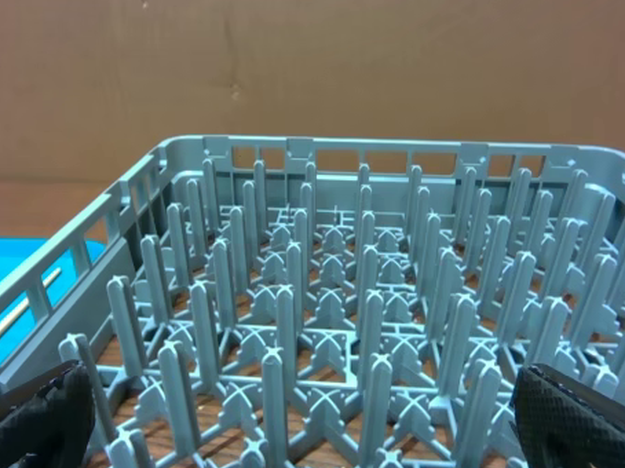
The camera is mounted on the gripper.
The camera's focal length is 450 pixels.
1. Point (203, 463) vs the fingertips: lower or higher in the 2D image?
lower
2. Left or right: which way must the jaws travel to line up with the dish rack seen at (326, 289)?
right
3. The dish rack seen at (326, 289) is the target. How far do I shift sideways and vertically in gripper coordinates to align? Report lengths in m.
0.018 right / 0.134 down
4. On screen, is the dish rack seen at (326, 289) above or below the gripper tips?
above
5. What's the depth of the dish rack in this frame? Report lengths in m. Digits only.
0.375
